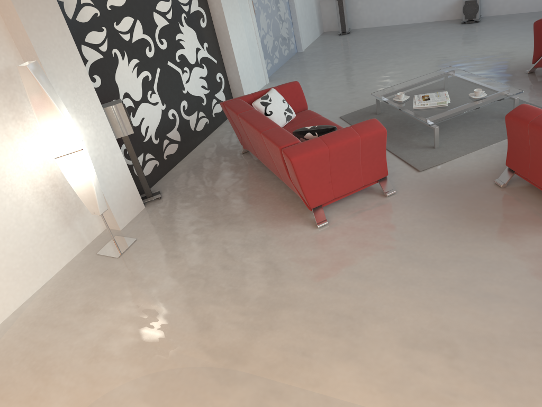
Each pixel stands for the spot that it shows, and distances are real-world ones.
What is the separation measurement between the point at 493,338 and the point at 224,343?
1.70 m

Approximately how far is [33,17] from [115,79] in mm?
1101

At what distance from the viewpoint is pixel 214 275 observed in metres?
3.81

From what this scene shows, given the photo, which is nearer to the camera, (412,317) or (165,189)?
(412,317)

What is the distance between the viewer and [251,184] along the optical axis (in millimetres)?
4914

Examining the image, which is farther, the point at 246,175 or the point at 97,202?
the point at 246,175

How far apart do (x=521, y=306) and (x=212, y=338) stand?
6.63ft

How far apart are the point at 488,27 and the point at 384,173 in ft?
15.9

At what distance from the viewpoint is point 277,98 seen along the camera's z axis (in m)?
5.02

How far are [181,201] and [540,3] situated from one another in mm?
6730

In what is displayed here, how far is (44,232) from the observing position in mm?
4167

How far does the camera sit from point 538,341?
272 cm

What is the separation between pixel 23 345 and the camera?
3.60 meters

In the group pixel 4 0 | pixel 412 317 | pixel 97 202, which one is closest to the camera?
pixel 412 317

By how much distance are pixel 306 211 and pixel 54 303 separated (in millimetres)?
2297

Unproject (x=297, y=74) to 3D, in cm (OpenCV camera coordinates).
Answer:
(43, -207, 755)

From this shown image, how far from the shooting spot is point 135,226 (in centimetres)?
470

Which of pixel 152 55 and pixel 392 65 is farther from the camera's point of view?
pixel 392 65

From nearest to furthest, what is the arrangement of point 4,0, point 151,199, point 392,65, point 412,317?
point 412,317 < point 4,0 < point 151,199 < point 392,65

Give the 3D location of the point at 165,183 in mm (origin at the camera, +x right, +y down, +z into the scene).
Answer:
(-1202, -226, 5342)

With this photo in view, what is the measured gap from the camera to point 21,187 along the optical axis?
12.9 ft

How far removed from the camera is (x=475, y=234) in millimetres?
3572

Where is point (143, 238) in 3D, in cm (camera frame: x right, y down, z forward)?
(-122, 34, 449)
